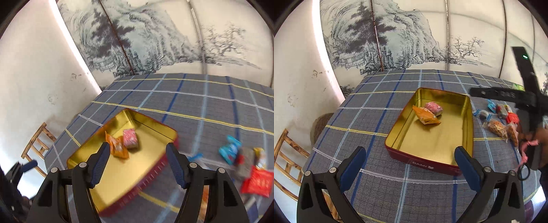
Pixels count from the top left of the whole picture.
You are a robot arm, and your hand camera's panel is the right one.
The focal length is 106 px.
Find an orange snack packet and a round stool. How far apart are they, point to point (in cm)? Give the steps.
Orange snack packet: pixel (426, 117), depth ≈ 27.2 cm
Round stool: pixel (320, 125), depth ≈ 67.2 cm
Difference across the image ≈ 83.3 cm
Depth difference = 67.2 − 27.2 = 40.0 cm
Distance = √(difference across the image² + depth difference²) = √(83.3² + 40.0²) = 92.4 cm
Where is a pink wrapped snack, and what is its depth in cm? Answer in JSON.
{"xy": [434, 108], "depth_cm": 30.3}
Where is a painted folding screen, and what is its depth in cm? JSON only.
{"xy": [402, 34], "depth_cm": 55.7}
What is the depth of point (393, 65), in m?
0.73
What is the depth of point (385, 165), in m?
0.22
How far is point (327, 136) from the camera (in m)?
0.28
